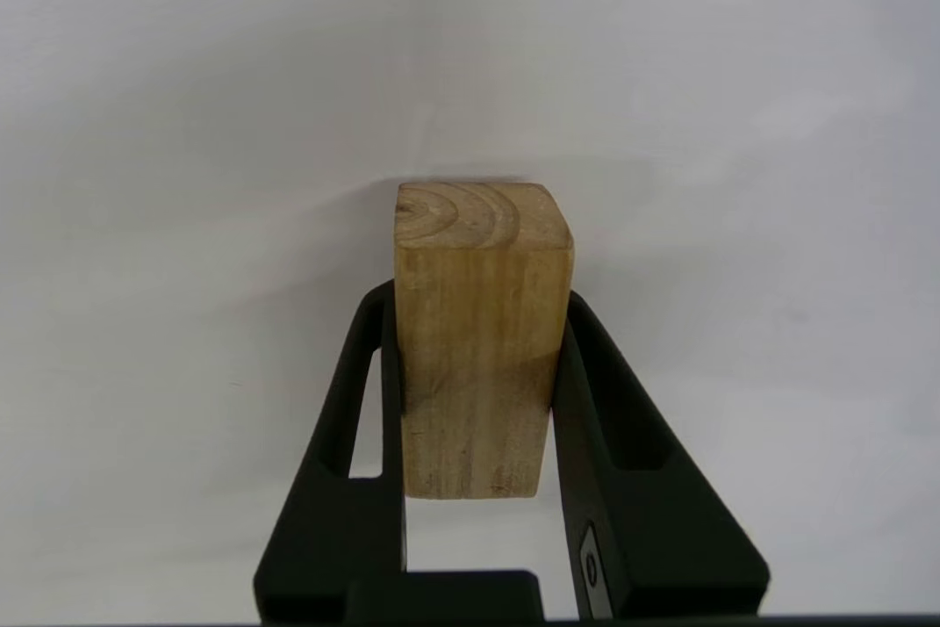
* **width of the arched block:** 1.2 inches
* **the arched block length estimate:** 2.8 inches
* **distance from camera to the arched block:** 4.2 inches
